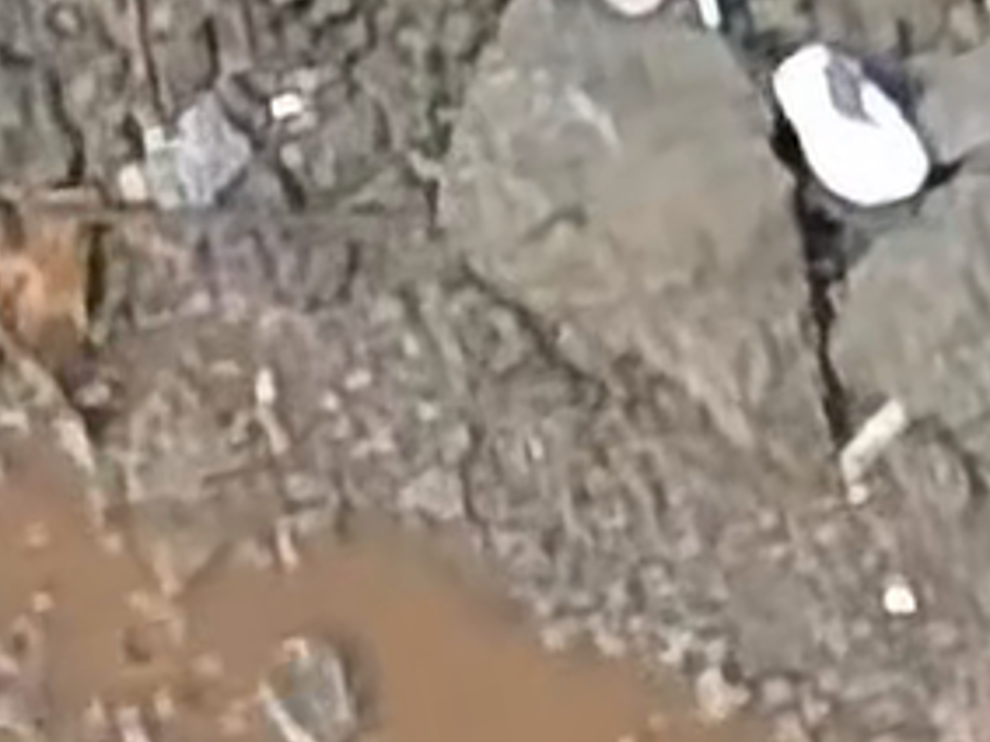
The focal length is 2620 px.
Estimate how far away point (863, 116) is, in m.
0.727
